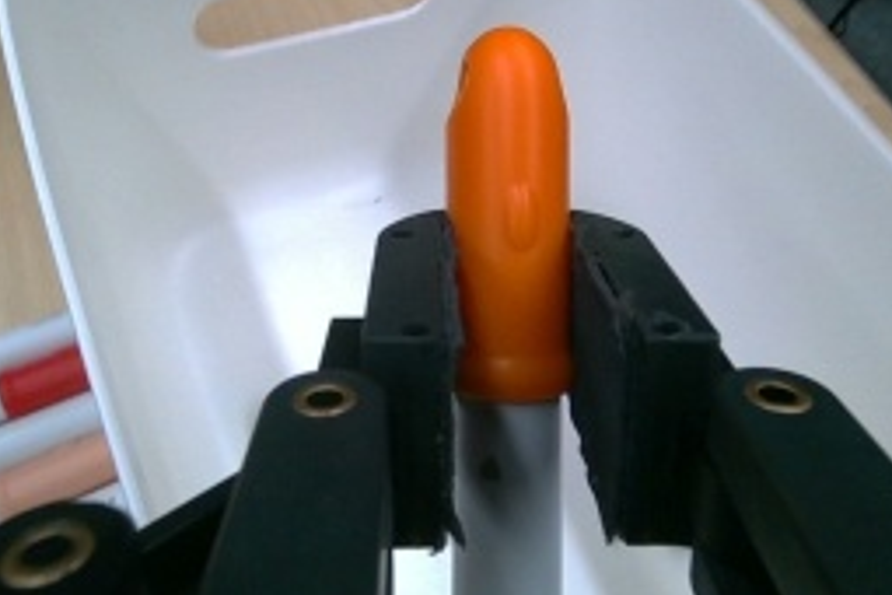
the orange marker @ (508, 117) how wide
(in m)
0.017 m

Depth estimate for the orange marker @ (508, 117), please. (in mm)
105 mm

